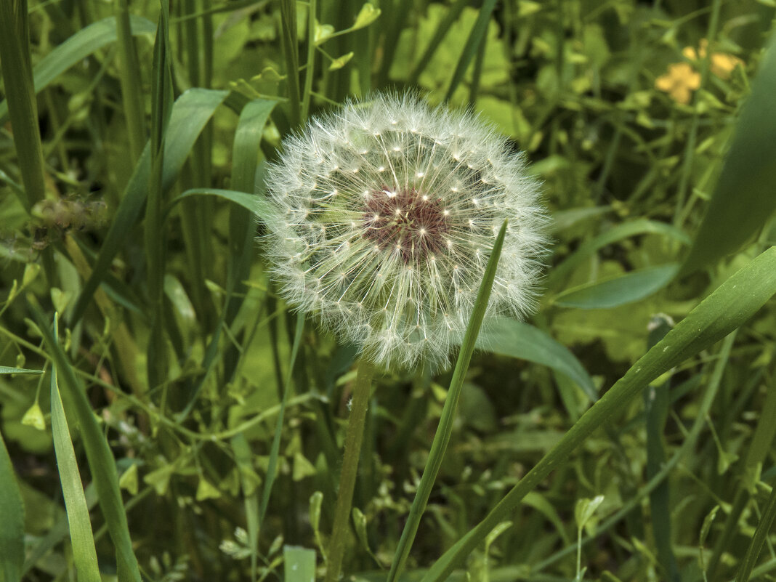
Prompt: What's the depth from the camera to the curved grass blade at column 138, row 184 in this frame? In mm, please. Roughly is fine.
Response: Estimated at 194 mm.

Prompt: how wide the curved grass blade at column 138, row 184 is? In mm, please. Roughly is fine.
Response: Somewhere near 7 mm.

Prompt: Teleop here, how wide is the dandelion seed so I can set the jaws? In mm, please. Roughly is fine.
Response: 48 mm wide.

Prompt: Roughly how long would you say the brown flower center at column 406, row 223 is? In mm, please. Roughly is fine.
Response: Around 15 mm long.

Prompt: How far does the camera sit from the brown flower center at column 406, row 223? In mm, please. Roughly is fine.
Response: It's 178 mm away.

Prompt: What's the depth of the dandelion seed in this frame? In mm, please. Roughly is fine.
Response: Depth: 178 mm.

